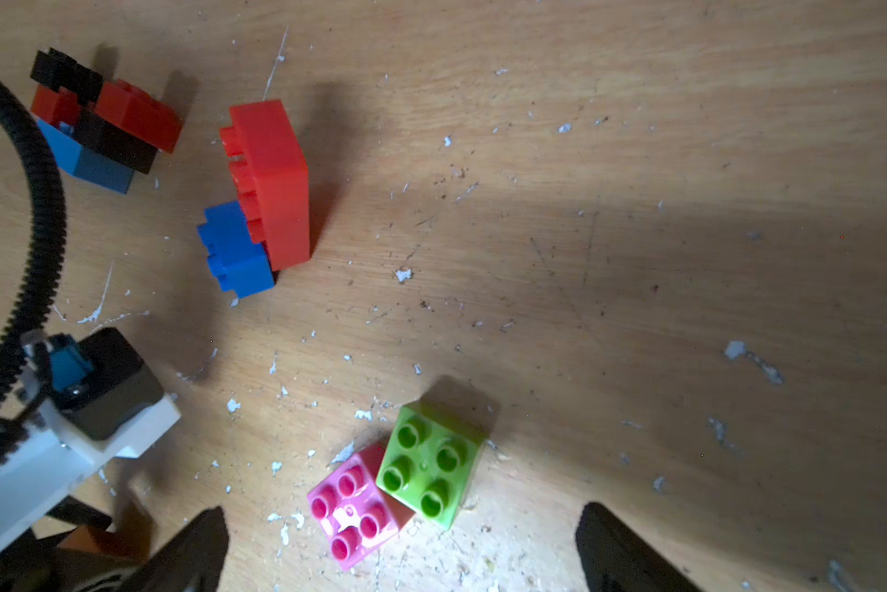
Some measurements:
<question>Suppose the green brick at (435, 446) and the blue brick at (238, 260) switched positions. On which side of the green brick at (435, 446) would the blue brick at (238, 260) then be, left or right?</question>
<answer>Right</answer>
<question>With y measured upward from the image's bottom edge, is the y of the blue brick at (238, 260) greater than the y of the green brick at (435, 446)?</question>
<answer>Yes</answer>
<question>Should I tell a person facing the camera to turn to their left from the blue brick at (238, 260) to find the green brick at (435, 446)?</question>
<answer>Yes</answer>
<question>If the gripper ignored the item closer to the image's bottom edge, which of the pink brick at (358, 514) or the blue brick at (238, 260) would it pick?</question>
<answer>The blue brick</answer>
